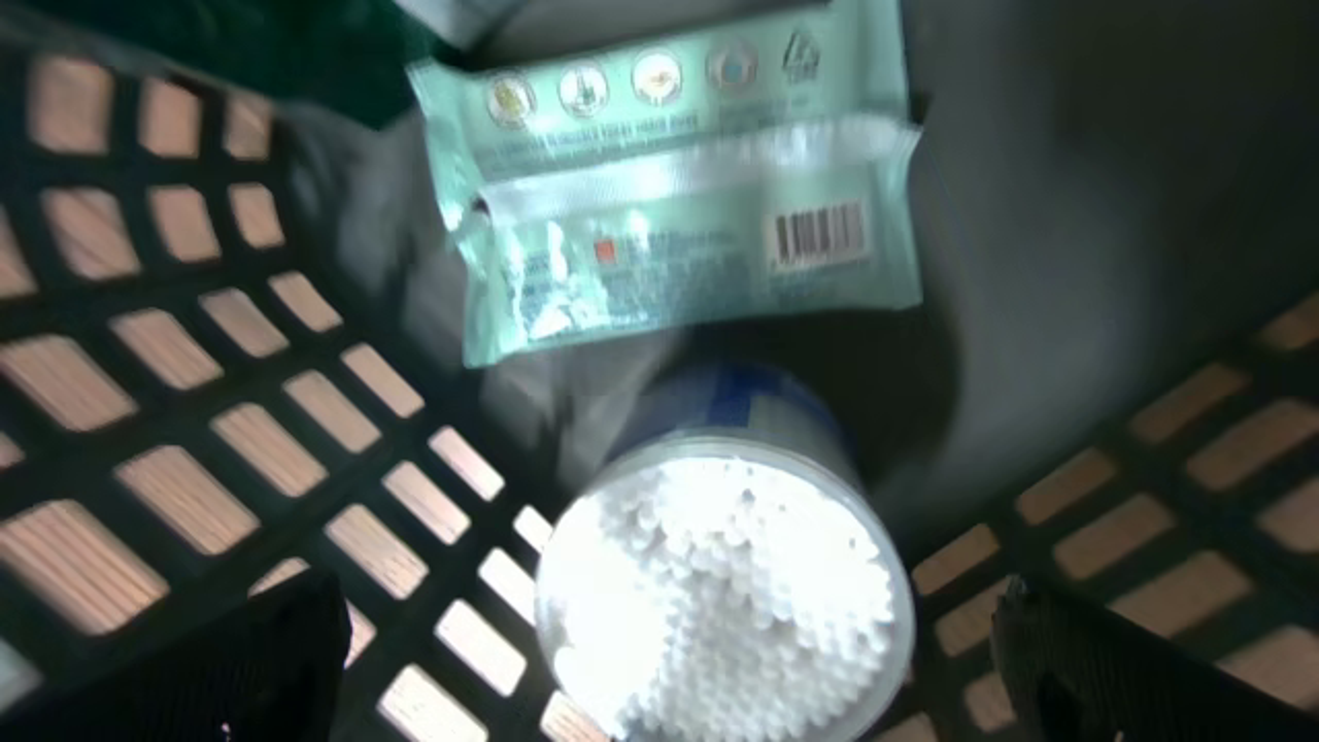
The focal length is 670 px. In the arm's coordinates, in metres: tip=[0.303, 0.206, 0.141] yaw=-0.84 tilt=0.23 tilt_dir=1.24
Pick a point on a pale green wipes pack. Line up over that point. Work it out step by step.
Pale green wipes pack: at (670, 172)
Going straight down, the gripper lands at: (685, 484)
Gap right in the picture ≈ -0.009 m
Gap up in the picture ≈ 0.062 m
Picture right, in the arm's axes = (cos(yaw), sin(yaw)) = (cos(-0.84), sin(-0.84)) = (0.667, -0.745)
Picture up, in the arm's axes = (-sin(yaw), cos(yaw)) = (0.745, 0.667)
Move = gap right × picture right + gap up × picture up = -0.009 × (0.667, -0.745) + 0.062 × (0.745, 0.667) = (0.040, 0.048) m
Goal = tip + move = (0.303, 0.206) + (0.040, 0.048) = (0.343, 0.254) m
Distance to move = √(0.040² + 0.048²) = 0.062 m
Lined up before moving (within 0.02 m)? 0.062 ≥ 0.02, so no
